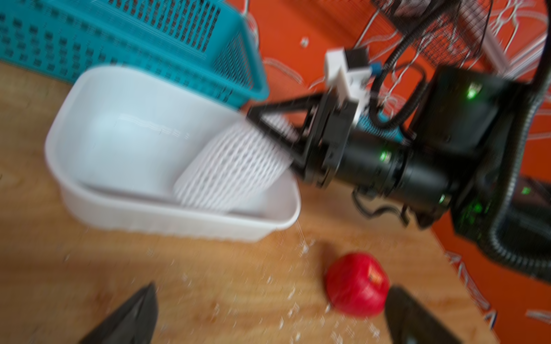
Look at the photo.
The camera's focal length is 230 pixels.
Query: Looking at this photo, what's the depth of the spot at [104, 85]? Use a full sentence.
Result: In this image, the depth of the spot at [104, 85] is roughly 0.236 meters.
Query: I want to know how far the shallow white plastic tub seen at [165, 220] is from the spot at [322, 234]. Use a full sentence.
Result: The shallow white plastic tub seen at [165, 220] and the spot at [322, 234] are 0.263 meters apart.
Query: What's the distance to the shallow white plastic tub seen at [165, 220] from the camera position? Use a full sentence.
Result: The camera sees the shallow white plastic tub seen at [165, 220] at a depth of 0.199 meters.
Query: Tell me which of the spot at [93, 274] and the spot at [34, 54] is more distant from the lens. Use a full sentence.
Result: Between the spot at [93, 274] and the spot at [34, 54], the more distant from the lens is the spot at [34, 54].
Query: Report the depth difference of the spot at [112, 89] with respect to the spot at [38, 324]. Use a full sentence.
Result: Relative to the spot at [38, 324], the spot at [112, 89] is further back by 0.087 meters.
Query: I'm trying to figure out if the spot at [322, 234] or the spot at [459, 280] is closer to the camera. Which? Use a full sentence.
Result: Of the spot at [322, 234] and the spot at [459, 280], the shallower in depth is the spot at [322, 234].
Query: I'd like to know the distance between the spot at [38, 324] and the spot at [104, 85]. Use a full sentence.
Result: From the spot at [38, 324] to the spot at [104, 85] it is 0.195 meters.
